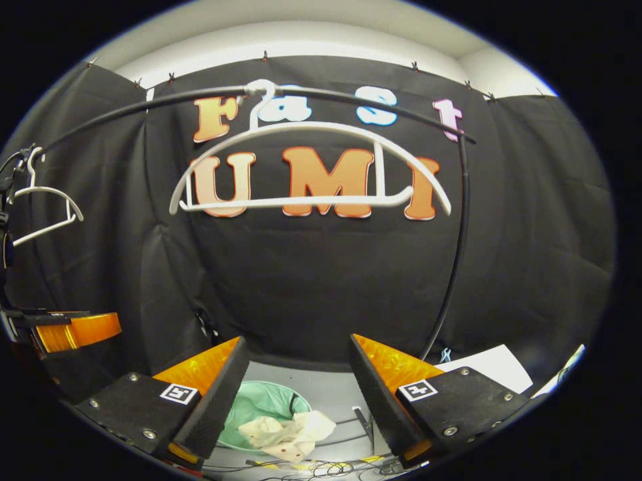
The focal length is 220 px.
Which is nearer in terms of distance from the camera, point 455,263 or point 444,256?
point 455,263

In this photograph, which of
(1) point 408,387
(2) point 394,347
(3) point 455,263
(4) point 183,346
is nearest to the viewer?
(1) point 408,387

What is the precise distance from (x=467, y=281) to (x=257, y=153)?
127.1 centimetres

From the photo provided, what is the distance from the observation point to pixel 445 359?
1082 millimetres

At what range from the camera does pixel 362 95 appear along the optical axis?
2.352 feet

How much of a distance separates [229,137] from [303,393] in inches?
60.43

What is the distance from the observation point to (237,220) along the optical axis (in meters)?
0.862

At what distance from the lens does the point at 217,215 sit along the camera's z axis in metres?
0.857

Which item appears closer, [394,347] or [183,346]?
[183,346]

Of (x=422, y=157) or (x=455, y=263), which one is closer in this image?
(x=455, y=263)

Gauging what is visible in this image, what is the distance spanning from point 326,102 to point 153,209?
1001 mm

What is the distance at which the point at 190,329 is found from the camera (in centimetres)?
91.7

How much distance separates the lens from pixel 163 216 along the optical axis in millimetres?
842

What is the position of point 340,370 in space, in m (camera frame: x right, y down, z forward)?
(0.146, 0.908, 1.082)

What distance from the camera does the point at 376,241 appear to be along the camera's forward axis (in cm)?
88.6

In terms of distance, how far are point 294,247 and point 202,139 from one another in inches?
27.89

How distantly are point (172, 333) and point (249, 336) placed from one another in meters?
0.442

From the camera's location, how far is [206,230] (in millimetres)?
888

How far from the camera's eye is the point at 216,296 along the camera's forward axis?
3.403ft

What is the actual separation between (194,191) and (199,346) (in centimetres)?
98.7

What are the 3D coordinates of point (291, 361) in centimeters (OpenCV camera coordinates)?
(-16.0, 84.4, 109.4)

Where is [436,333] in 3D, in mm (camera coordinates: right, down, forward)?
(301, 259, 432)

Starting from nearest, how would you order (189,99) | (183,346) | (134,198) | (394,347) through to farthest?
(189,99) → (134,198) → (183,346) → (394,347)
